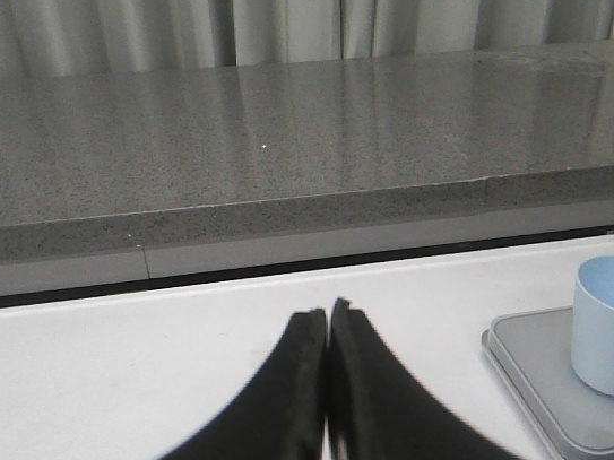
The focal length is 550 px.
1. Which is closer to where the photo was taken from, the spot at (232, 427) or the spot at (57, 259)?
spot at (232, 427)
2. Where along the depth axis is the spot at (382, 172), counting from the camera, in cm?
62.2
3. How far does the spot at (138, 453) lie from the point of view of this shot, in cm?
42.9
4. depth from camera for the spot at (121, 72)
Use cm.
111.3
